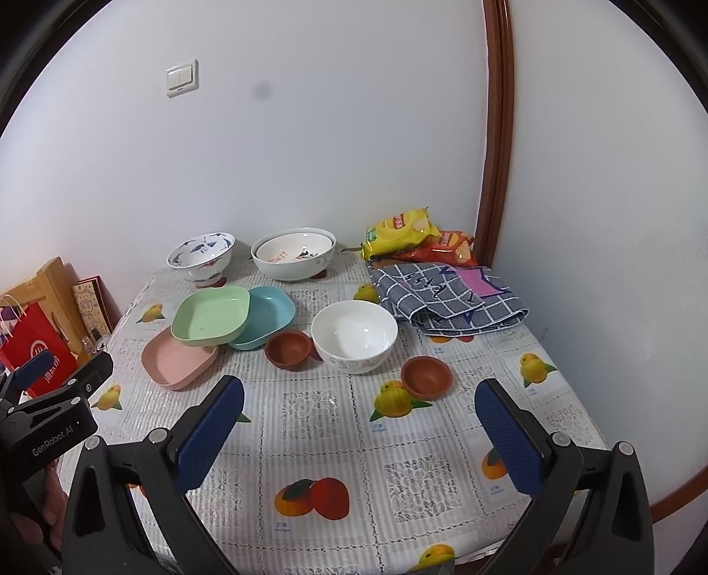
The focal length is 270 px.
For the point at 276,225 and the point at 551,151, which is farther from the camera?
the point at 276,225

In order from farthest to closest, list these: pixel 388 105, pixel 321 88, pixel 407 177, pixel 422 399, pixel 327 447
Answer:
1. pixel 407 177
2. pixel 388 105
3. pixel 321 88
4. pixel 422 399
5. pixel 327 447

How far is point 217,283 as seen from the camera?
592mm

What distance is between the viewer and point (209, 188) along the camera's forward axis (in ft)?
1.897

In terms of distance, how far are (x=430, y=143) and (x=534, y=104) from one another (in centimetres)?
30.5

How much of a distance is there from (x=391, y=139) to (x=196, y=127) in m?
0.494

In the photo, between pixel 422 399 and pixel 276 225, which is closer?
pixel 422 399

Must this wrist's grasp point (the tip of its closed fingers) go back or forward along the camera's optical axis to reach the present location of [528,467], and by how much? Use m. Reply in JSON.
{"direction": "back", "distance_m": 0.068}

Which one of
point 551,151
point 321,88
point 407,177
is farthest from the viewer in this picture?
point 407,177

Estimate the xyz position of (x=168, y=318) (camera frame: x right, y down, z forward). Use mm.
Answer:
(-410, 36, 482)

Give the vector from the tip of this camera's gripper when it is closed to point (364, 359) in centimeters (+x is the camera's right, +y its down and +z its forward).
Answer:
(0.5, 3.7, 21.0)

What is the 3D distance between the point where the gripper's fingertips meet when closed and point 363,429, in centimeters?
22.5

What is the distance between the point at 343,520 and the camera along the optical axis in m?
0.222

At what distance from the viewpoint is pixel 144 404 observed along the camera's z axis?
312 mm

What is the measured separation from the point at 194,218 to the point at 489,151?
2.698 ft

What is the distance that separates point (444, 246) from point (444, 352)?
281mm

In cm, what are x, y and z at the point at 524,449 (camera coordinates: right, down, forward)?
(5.2, 4.7, 6.5)

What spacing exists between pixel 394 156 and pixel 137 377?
743 mm

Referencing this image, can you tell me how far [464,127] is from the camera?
1.908ft

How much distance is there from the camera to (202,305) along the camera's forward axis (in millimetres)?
456

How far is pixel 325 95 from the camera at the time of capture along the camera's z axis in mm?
503

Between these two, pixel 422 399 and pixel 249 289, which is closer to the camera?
pixel 422 399

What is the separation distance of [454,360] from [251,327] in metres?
0.350

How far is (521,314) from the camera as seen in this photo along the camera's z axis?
1.428 feet

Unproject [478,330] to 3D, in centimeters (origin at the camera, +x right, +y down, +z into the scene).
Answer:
(20.9, 5.0, 44.9)

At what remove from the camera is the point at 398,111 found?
547 mm

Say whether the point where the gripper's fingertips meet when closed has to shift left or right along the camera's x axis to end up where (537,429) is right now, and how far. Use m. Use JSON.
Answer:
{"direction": "right", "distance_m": 0.057}
